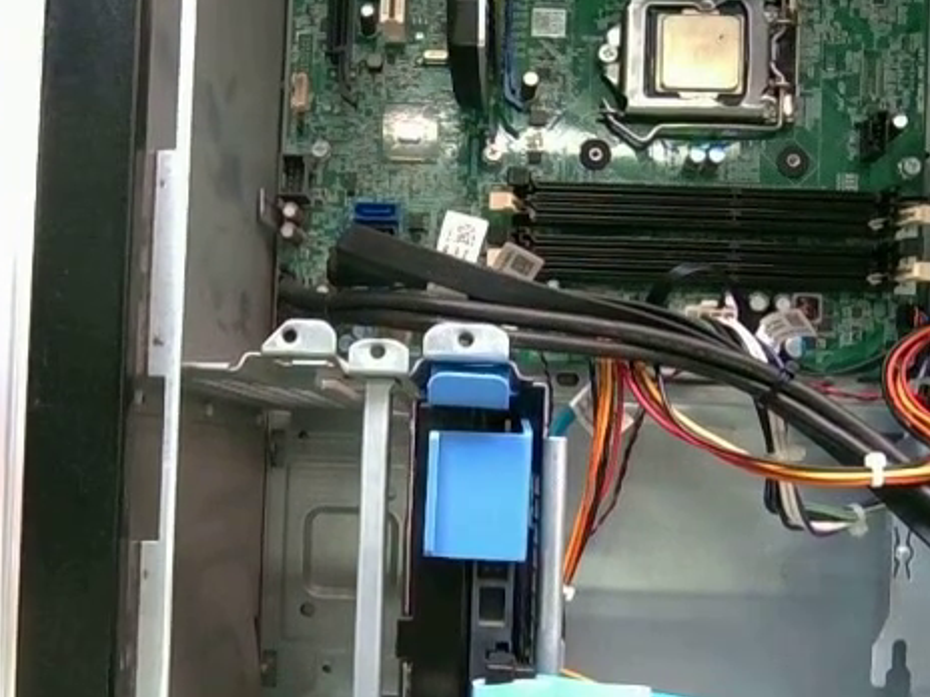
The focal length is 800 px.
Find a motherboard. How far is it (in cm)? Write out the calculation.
Location: (616, 129)
Edges: (283, 168), (924, 168)
Size in pixels = 924 - 283 = 641 px
Real size ≈ 24.2 cm
Distance = focal length * real size / size in pixels = 800 * 24.2 / 641 = 30.2 cm
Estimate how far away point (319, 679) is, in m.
0.311
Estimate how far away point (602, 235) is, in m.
0.296
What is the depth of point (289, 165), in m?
0.302
